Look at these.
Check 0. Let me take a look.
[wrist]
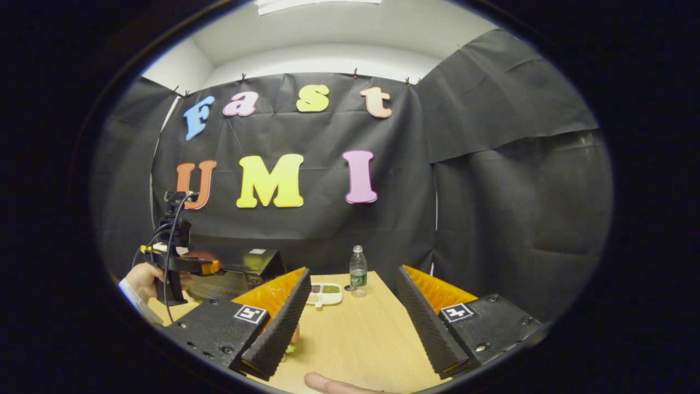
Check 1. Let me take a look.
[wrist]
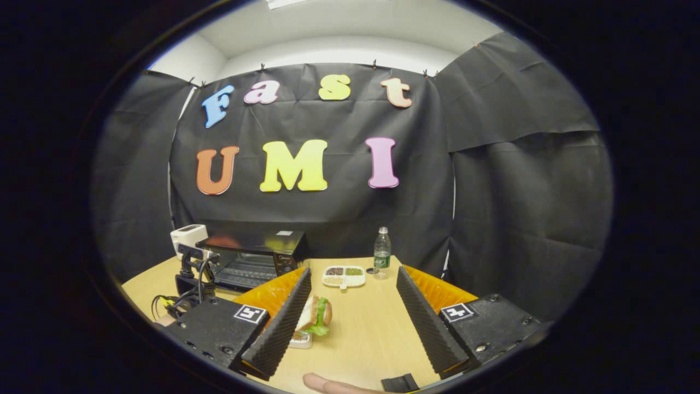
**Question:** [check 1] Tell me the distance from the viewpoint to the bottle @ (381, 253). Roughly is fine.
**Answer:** 587 mm

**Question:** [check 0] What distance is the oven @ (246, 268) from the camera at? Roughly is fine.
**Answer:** 391 mm

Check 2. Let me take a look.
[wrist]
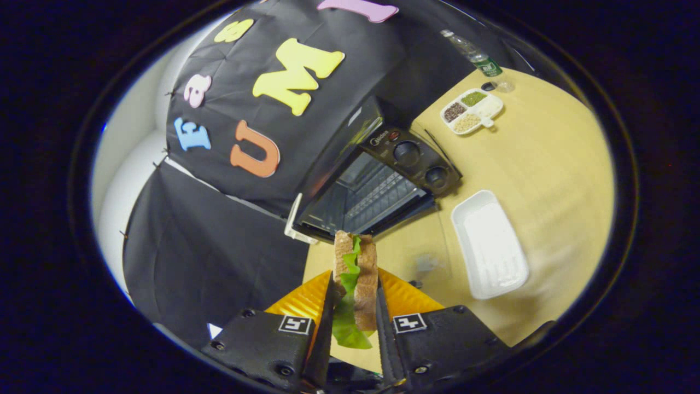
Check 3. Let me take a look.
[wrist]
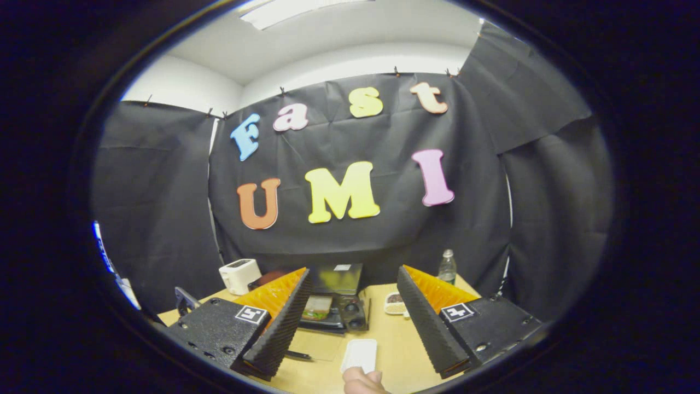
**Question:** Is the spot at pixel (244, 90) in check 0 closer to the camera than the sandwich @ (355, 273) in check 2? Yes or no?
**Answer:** no

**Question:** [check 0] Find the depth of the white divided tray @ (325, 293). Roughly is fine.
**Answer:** 548 mm

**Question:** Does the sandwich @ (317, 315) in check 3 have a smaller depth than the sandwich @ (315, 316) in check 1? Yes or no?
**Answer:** no

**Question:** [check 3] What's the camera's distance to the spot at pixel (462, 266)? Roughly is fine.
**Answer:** 725 mm

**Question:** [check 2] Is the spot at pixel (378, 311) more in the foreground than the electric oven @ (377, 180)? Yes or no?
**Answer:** yes

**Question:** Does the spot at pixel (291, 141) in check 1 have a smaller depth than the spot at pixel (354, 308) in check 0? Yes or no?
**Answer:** no

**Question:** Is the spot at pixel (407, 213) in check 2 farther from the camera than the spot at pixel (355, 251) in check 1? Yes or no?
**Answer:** no

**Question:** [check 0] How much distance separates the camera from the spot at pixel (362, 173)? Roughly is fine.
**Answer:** 912 mm

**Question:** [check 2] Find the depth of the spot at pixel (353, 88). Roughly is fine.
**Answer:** 525 mm

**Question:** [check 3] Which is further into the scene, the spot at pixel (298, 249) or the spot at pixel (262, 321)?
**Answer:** the spot at pixel (298, 249)

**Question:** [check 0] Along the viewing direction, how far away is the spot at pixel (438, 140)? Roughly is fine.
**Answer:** 902 mm

